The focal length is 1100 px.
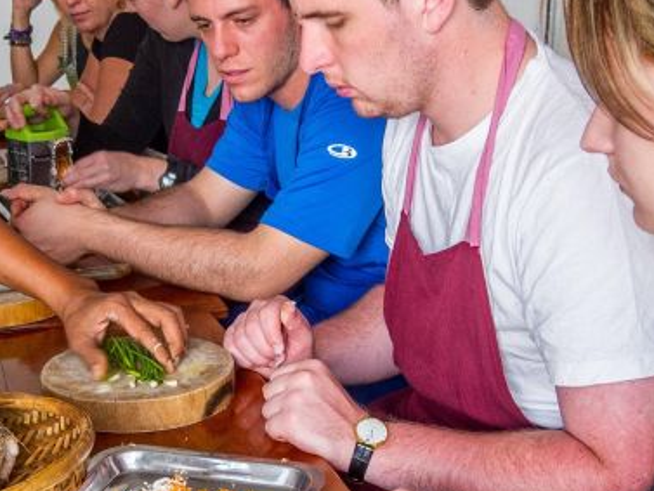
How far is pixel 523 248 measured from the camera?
5.72 feet

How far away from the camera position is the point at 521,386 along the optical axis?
1.88m

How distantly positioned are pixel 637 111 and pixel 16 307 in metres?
1.44

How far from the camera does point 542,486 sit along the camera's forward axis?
166 centimetres

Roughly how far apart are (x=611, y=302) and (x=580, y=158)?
23cm

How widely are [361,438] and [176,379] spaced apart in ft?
1.10

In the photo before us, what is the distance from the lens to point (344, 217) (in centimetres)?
242

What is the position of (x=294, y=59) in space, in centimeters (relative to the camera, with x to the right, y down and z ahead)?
(-8, -45, 272)

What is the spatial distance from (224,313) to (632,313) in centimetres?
111

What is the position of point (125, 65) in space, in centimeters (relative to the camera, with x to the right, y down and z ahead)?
(-90, -80, 496)

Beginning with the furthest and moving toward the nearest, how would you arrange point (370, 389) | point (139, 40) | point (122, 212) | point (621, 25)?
point (139, 40), point (122, 212), point (370, 389), point (621, 25)

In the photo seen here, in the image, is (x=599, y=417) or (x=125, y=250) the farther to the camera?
(x=125, y=250)

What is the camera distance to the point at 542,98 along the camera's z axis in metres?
1.84

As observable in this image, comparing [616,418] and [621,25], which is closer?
[621,25]

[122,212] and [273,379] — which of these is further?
[122,212]

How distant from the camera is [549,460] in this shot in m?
1.66

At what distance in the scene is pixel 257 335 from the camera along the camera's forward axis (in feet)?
6.52

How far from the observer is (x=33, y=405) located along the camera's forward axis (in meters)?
1.60

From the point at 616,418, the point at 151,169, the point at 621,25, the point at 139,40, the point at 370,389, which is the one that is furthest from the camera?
the point at 139,40

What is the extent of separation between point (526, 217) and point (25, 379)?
3.03 feet

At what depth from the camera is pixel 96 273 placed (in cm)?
263

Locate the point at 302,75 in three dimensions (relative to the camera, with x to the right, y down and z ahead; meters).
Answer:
(-0.06, -0.41, 2.73)

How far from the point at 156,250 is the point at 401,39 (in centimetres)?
93
